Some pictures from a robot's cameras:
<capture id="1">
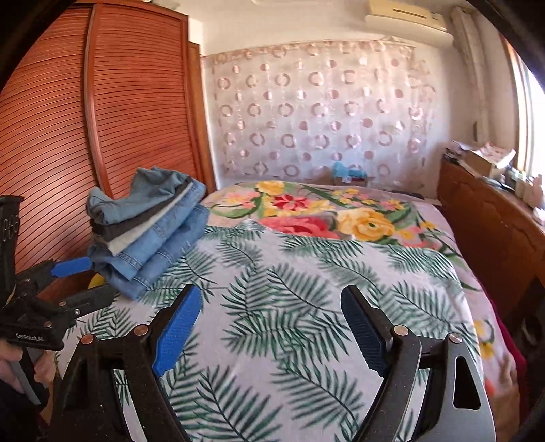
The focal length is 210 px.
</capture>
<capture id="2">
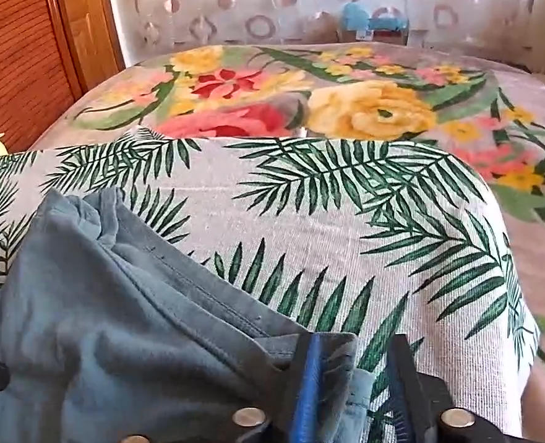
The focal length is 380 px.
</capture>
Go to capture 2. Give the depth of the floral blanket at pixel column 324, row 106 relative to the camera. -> 0.844 m.
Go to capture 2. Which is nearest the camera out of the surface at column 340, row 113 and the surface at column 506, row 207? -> The surface at column 506, row 207.
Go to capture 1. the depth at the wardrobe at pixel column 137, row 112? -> 0.743 m.
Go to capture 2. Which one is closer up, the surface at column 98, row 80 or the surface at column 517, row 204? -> The surface at column 517, row 204.
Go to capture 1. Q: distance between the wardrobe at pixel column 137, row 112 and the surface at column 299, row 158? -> 1.542 m.
